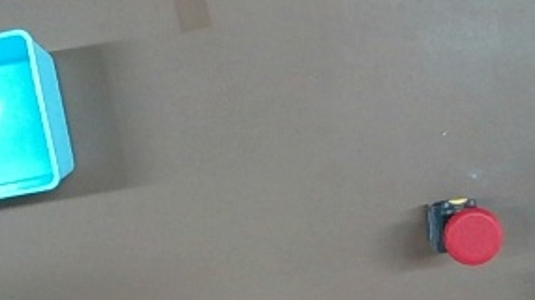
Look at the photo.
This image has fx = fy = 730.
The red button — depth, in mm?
Roughly 474 millimetres from the viewpoint.

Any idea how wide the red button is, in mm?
That'd be about 37 millimetres.

